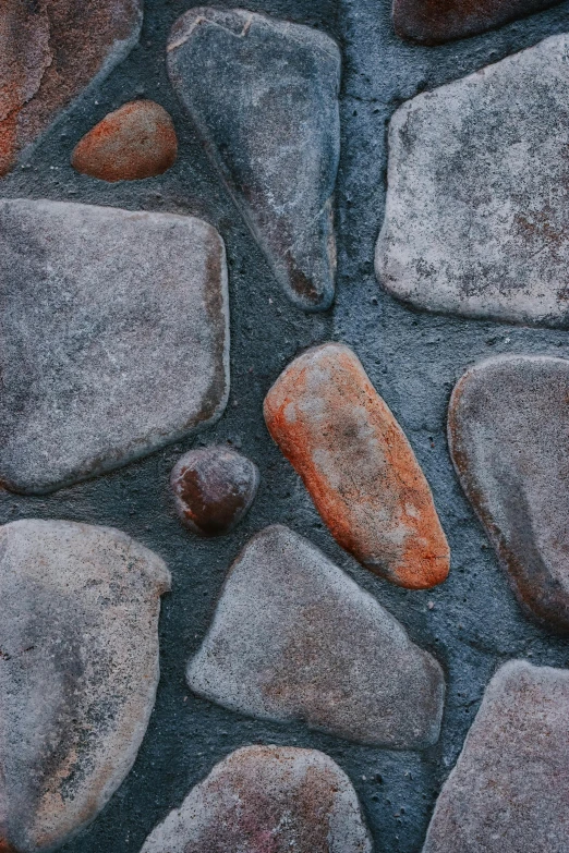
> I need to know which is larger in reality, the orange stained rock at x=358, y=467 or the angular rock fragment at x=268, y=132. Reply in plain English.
bigger is the angular rock fragment
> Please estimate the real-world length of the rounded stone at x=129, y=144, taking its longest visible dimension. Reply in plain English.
Looks like 8.7 centimetres.
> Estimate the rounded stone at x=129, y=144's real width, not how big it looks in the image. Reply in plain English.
I'd say 5.8 centimetres.
